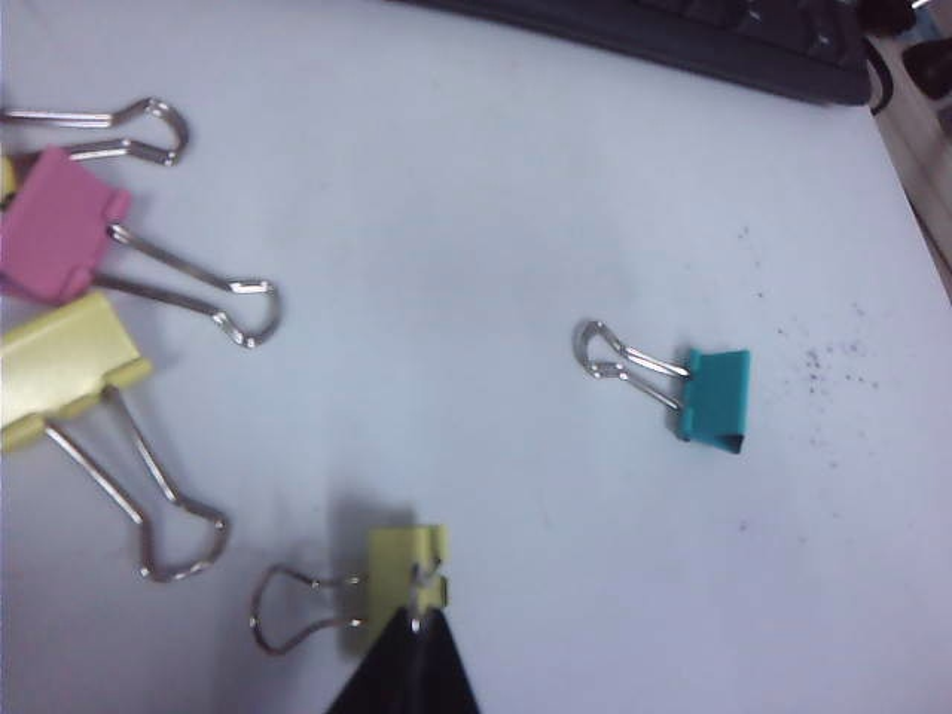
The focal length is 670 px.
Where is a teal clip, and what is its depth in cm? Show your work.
Pixel: (711, 405)
Edge pixels: (587, 371), (746, 403)
Apparent size = √((746 - 587)² + (403 - 371)²) = 162 px
Real size ≈ 4.2 cm
Distance from the camera = focal length × real size / apparent size = 670 × 4.2 / 162 = 17.4 cm
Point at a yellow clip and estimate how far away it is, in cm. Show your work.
Pixel: (61, 357)
Edge pixels: (29, 323), (80, 412)
Apparent size = √((80 - 29)² + (412 - 323)²) = 103 px
Real size ≈ 1.6 cm
Distance from the camera = focal length × real size / apparent size = 670 × 1.6 / 103 = 10.4 cm
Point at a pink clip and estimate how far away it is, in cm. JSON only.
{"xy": [57, 219], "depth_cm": 11.4}
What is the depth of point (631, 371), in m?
0.170
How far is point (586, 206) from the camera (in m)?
0.186
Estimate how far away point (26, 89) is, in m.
0.125
